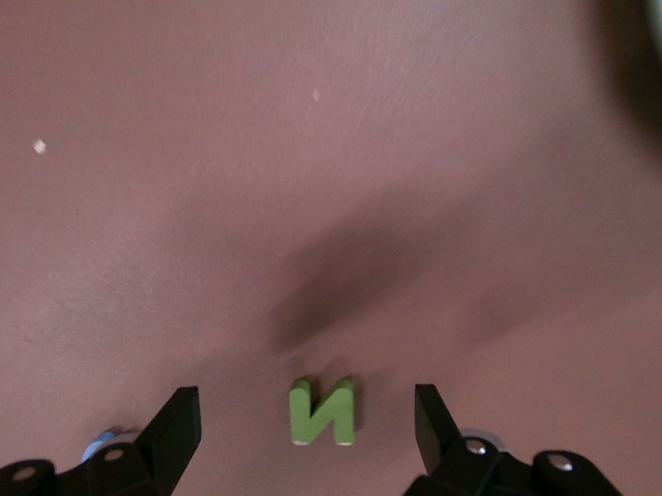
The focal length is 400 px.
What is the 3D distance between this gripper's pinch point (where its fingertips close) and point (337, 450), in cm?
5.8

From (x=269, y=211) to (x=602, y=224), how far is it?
145mm

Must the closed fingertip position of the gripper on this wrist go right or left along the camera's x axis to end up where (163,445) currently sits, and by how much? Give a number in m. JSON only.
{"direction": "left", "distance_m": 0.040}

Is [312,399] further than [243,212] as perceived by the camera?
Yes

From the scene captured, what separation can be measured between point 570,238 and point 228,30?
169mm

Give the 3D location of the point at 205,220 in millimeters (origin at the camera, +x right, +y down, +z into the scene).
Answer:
(-57, -13, 176)

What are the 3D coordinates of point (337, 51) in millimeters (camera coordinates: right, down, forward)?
(2, -80, 160)

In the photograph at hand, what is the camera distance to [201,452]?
204mm

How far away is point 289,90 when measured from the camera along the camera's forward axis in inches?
6.44

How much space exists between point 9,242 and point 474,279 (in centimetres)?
21.2

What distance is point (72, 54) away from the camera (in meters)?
0.16

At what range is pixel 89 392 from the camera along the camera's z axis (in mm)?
197

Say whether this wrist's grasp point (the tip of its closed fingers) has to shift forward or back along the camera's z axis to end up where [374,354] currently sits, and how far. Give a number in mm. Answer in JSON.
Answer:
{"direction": "forward", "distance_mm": 25}

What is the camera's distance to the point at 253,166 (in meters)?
0.17

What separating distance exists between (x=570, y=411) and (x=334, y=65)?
0.638 feet

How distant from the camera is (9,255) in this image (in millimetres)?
182

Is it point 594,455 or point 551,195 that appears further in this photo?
point 594,455

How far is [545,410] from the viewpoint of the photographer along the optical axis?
0.19 m

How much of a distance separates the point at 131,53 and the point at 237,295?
0.11m

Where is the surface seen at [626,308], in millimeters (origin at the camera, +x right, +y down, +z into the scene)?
(134, 27, 181)

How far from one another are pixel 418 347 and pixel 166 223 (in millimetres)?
128

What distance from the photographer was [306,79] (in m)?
0.16

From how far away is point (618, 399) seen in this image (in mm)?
191

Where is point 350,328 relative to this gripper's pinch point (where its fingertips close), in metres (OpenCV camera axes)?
(0.019, -0.023, 0.023)

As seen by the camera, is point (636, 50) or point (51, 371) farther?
point (51, 371)
